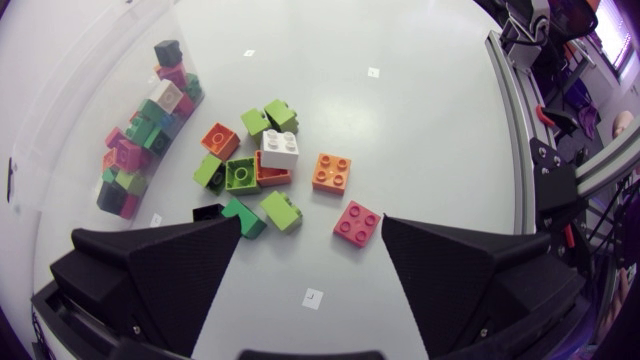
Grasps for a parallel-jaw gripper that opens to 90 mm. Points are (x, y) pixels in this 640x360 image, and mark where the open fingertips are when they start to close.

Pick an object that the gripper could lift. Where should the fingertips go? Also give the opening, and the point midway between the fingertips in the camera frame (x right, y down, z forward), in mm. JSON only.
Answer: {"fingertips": [[261, 193], [311, 237]], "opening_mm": 65, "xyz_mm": [-24, 49, 209]}

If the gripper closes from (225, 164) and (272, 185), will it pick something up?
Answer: No

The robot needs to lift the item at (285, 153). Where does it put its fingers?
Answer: [[238, 152], [257, 199]]

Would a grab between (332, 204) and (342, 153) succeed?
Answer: Yes

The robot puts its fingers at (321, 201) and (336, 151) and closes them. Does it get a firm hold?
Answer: Yes

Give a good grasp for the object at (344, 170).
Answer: [[311, 202], [350, 152]]

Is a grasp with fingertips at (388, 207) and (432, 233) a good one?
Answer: No

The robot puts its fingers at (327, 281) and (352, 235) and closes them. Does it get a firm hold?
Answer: No

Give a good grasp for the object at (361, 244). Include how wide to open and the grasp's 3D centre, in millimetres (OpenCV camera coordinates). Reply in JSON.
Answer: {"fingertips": [[331, 211], [380, 240]], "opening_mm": 54, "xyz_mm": [42, 58, 202]}

